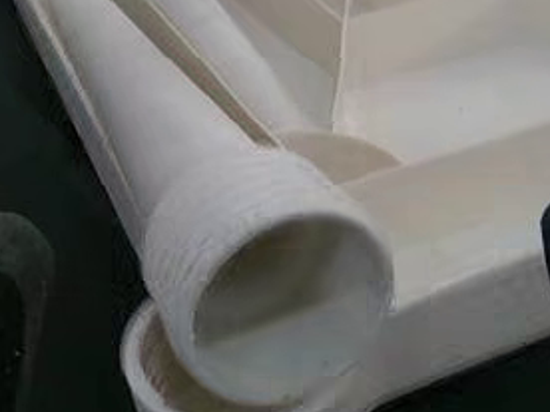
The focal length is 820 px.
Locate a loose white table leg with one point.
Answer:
[178, 154]

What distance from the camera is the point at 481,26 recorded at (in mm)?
363

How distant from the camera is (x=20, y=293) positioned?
8.9cm

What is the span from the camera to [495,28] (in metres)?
0.365

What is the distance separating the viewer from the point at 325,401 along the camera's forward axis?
159 mm
